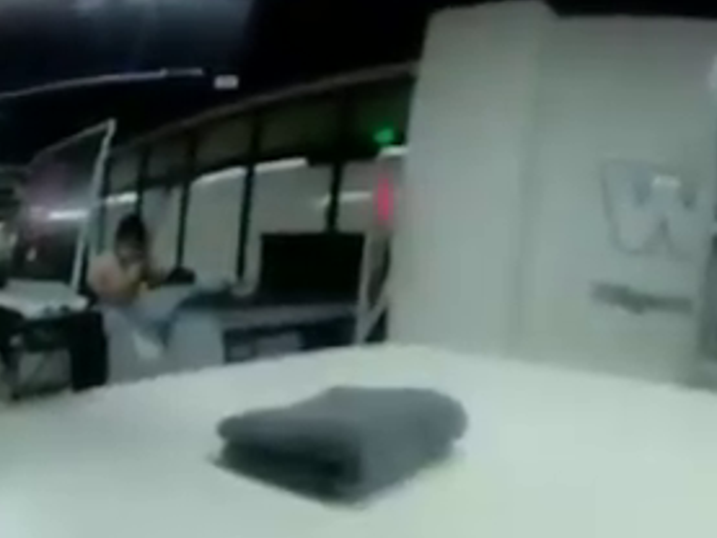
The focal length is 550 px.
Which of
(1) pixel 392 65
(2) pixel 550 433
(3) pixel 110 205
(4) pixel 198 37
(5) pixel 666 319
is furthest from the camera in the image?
(3) pixel 110 205

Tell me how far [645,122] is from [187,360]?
8.391ft

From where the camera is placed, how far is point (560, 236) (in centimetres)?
276.4

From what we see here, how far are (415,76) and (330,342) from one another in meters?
2.136

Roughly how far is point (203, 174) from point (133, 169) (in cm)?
127.5

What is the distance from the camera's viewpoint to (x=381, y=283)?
3.108 m

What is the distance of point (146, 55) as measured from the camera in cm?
73.3

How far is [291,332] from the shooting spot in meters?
2.763

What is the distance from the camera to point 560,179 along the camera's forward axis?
9.157 feet

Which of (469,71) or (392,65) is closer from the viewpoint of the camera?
(469,71)

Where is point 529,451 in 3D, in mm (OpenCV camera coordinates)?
(175, 189, 527)

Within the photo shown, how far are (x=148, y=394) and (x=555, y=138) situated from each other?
2630 millimetres

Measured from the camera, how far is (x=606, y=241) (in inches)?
103.15

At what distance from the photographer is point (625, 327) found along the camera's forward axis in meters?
2.522

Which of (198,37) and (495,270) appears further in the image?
(495,270)

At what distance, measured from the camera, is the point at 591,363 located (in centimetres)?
260.4

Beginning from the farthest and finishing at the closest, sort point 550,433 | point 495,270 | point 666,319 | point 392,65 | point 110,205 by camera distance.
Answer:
point 110,205
point 392,65
point 495,270
point 666,319
point 550,433

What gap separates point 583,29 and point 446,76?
82.6 cm

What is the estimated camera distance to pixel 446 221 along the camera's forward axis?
2.961 m

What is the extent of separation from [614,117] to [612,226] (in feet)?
2.025

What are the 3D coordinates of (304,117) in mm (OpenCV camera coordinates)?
(-509, -1275, 4514)

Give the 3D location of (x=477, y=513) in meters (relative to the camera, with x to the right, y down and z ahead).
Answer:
(0.085, 0.182, 0.375)

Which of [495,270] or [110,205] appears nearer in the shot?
[495,270]
